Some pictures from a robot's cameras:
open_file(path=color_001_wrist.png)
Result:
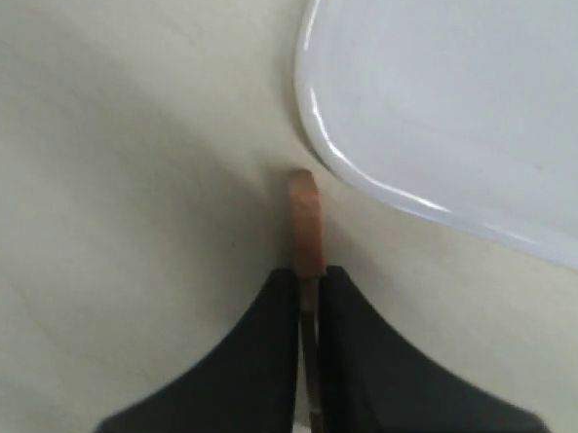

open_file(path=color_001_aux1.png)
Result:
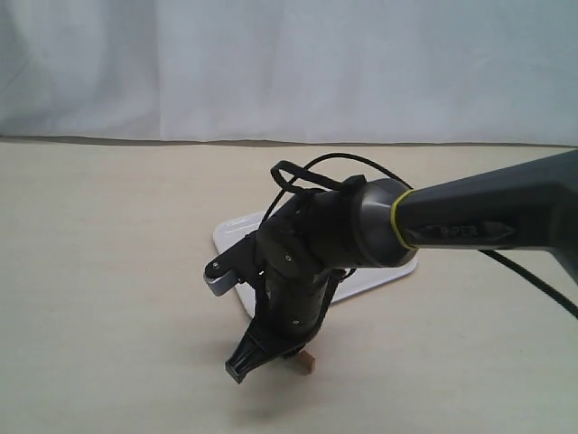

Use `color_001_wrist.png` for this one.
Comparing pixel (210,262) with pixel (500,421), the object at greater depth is pixel (210,262).
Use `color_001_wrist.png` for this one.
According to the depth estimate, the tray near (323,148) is 113 mm from the camera.
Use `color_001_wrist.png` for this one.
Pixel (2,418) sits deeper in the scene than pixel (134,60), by 21 mm.
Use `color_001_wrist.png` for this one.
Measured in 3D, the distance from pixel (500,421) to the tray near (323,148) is 71 mm.
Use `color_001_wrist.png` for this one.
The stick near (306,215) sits 119 mm from the camera.
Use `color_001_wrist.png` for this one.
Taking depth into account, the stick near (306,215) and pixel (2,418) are 96 mm apart.
